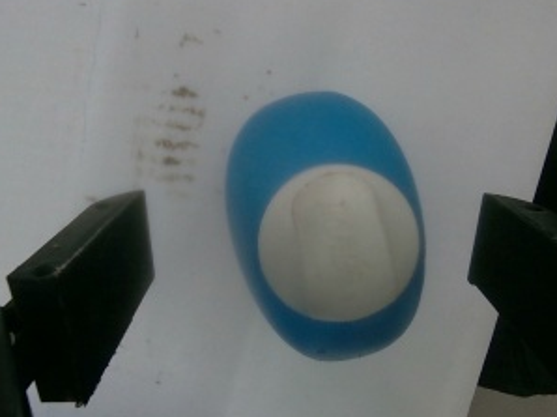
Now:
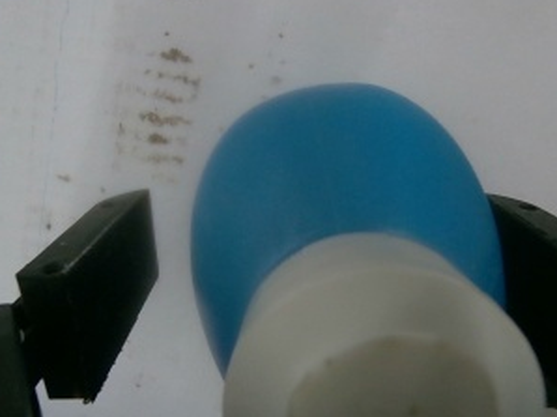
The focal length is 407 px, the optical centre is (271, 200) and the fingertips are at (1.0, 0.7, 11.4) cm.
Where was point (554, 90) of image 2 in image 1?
[493, 101]
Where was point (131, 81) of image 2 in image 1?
[148, 115]
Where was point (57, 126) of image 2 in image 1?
[85, 155]
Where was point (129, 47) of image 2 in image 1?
[146, 88]
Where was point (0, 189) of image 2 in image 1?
[36, 212]
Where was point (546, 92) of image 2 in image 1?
[487, 103]
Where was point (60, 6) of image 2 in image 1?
[89, 58]
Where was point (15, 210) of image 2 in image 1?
[48, 229]
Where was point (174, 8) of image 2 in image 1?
[181, 55]
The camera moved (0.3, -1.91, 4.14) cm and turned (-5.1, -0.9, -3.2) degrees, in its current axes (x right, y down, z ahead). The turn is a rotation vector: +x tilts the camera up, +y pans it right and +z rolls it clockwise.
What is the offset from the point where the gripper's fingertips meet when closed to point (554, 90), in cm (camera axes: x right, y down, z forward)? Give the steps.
Same point in image 1: (493, 101)
Lens distortion: small
Corrected for the turn = (493, 101) rotated by (5.1, 0.9, 3.2) degrees = (513, 74)
Disparity in x = 513 − 554 = -41 px
Pixels from centre = 513 − 271 = 242 px
Depth = (focal length × move right − pixels from centre × move ahead) / disparity = (407 × 0.3 − 242 × 4.14) / (-41) = (122.1 − 1001.88) / (-41) = -879.78 / (-41) = 21.5 cm
Right of the camera = (x − centre x) × depth / focal length = (554 − 271) × 21.5 / 407 = 14.9 cm
Down from the camera = (y − centre y) × depth / focal length = (90 − 200) × 21.5 / 407 = -5.8 cm
From the fingertips = (right, down, depth) − fingertips = (14.9, -5.8, 21.5) − (1.0, 0.7, 11.4) = (13.9, -6.5, 10.1) cm
If I closed now, would that point be between the fingertips? no
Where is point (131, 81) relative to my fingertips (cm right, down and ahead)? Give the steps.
Same point in image 1: (148, 115)
Lens distortion: small
Corrected for the turn = (148, 115) rotated by (5.1, 0.9, 3.2) degrees = (158, 70)
Disparity in x = 158 − 131 = 27 px
Pixels from centre = 158 − 271 = -113 px
Depth = (focal length × move right − pixels from centre × move ahead) / disparity = (407 × 0.3 − (-113) × 4.14) / 27 = (122.1 − (-467.82)) / 27 = 589.92 / 27 = 21.8 cm
Right of the camera = (x − centre x) × depth / focal length = (131 − 271) × 21.8 / 407 = -7.5 cm
Down from the camera = (y − centre y) × depth / focal length = (81 − 200) × 21.8 / 407 = -6.4 cm
From the fingertips = (right, down, depth) − fingertips = (-7.5, -6.4, 21.8) − (1.0, 0.7, 11.4) = (-8.5, -7.1, 10.4) cm
If I closed now, would that point be between the fingertips? no
